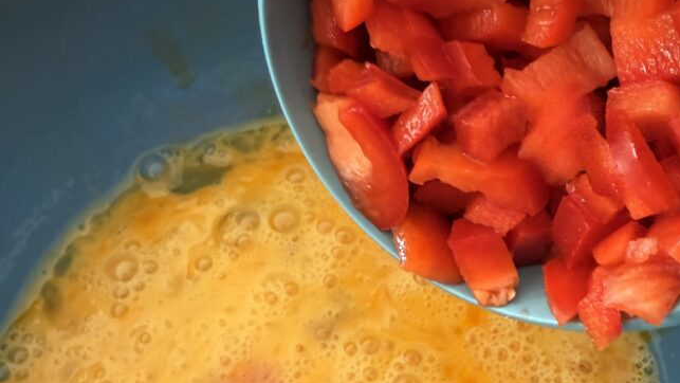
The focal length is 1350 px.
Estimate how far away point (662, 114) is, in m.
0.183
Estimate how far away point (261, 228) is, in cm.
25.5
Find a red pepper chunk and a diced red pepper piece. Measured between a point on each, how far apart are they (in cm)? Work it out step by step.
Red pepper chunk: at (638, 170), depth: about 18.5 cm
Diced red pepper piece: at (482, 177), depth: about 19.5 cm
Difference in the image plane: about 2.1 cm
Depth difference = 19.5 - 18.5 = 1.0 cm
Straight-line distance = sqrt(difference in the image plane^2 + depth difference^2) = sqrt(2.1^2 + 1.0^2) = 2.3 cm
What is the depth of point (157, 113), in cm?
25.7
